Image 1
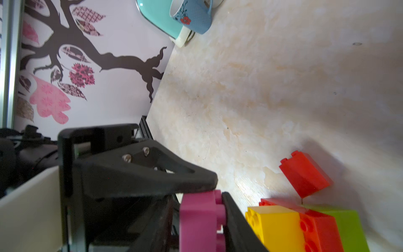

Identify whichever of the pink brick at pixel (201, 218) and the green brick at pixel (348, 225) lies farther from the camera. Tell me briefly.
It's the green brick.
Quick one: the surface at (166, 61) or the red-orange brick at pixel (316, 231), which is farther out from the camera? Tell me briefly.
The surface at (166, 61) is the farther one.
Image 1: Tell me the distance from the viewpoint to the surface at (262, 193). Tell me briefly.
Estimated at 22.3 cm.
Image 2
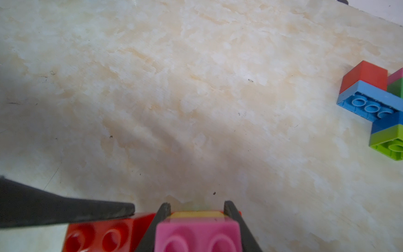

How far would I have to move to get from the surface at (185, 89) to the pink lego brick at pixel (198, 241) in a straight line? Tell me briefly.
It comes to 19.2 cm.
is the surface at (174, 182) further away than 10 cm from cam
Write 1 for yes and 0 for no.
1
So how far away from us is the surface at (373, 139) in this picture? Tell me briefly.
Roughly 20.2 cm.
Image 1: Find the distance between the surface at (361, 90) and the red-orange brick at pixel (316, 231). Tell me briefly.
15.7 cm or so.
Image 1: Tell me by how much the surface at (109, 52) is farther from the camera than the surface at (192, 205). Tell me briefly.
Depth difference is 46.8 cm.
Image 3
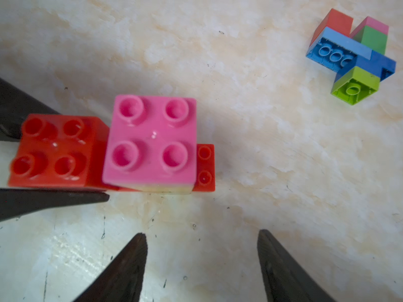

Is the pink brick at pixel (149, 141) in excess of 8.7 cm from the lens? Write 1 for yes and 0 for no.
0
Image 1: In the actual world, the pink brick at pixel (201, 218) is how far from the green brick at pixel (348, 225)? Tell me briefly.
Roughly 15.2 cm.
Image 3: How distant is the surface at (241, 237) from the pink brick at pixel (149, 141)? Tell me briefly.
Estimated: 14.2 cm.
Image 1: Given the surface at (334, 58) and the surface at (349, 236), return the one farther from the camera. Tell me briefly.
Looks like the surface at (334, 58).
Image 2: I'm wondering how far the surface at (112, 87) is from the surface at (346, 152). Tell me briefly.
My estimate is 32.3 cm.
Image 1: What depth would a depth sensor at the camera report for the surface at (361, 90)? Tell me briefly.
Maybe 16.3 cm.
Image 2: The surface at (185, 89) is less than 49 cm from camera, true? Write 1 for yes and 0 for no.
1
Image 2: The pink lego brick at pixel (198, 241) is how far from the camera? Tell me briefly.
Its depth is about 5.6 cm.
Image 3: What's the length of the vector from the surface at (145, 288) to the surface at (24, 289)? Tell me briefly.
The distance is about 9.4 cm.
